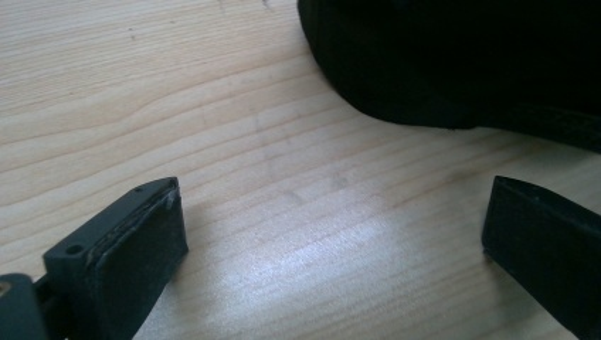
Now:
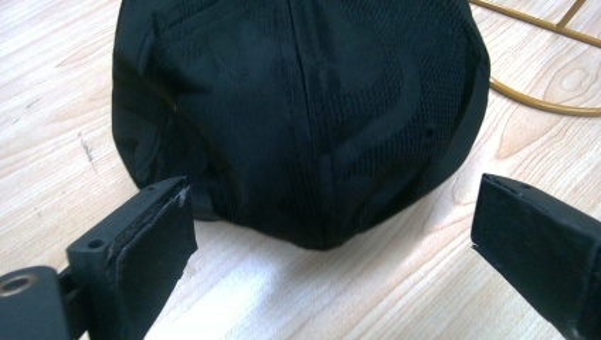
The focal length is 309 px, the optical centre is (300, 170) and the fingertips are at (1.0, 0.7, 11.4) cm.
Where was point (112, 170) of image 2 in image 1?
[245, 15]
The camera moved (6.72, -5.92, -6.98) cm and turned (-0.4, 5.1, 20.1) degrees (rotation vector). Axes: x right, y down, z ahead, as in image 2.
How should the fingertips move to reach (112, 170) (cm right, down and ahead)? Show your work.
Match in image 1: (245, 15)
Lens distortion: small
Without the rotation = (245, 15) rotated by (0.4, -5.1, -20.1) degrees = (164, 42)
Disparity in y = 42 - 170 = -128 px
Pixels from centre = 42 - 170 = -128 px
Depth = (focal length * move down - pixels from centre * move ahead) / disparity = (309 * (-5.92) - (-128) * (-6.98)) / (-128) = (-1829.28 - 893.44) / (-128) = -2722.72 / (-128) = 21.3 cm
Right of the camera = (x - centre x) * depth / focal length = (112 - 300) * 21.3 / 309 = -13.0 cm
Down from the camera = (y - centre y) * depth / focal length = (170 - 170) * 21.3 / 309 = 0.0 cm
From the fingertips = (right, down, depth) - fingertips = (-13.0, 0.0, 21.3) - (1.0, 0.7, 11.4) = (-14.0, -0.7, 9.9) cm
If I closed now, would that point be between the fingertips? no
